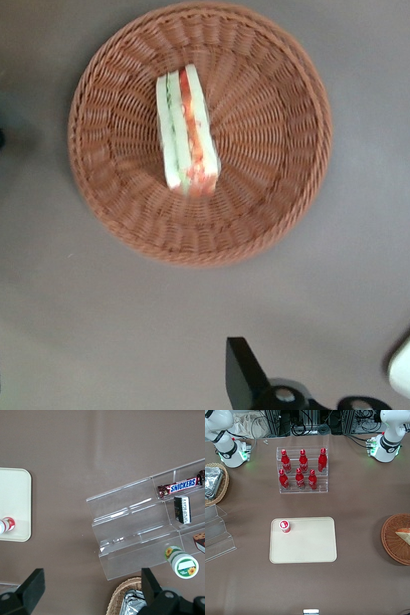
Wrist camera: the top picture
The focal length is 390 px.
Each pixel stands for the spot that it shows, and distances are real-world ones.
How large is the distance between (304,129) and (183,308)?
0.287 meters

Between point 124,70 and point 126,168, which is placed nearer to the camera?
point 124,70

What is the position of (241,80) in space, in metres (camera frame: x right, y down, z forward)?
(0.042, -0.146, 0.463)

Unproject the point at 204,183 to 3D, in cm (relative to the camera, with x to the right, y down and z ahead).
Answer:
(-0.1, -2.1, 38.4)

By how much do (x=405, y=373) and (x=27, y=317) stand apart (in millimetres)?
552

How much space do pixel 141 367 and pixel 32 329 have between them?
17.1 centimetres

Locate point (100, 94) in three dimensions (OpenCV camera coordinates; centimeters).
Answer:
(-12.1, -12.6, 43.9)

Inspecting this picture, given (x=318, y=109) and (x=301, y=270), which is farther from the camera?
(x=301, y=270)

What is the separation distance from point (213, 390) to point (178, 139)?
1.297 ft

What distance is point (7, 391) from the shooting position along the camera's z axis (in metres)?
0.577

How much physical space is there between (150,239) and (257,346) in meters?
0.233

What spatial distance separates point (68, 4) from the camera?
0.449 meters

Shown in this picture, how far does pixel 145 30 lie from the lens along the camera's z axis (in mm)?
410

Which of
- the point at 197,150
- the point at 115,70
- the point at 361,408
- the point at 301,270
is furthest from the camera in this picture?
the point at 301,270

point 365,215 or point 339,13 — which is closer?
point 339,13

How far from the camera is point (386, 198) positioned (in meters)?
0.518

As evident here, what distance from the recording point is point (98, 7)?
1.478 feet

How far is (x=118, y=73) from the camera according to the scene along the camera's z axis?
440 mm

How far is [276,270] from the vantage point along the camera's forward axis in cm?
53.9

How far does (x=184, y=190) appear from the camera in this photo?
38.6cm

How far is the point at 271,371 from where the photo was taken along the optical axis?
0.577 meters

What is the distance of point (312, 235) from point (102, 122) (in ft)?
1.004

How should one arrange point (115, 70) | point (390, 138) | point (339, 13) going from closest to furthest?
point (115, 70)
point (339, 13)
point (390, 138)
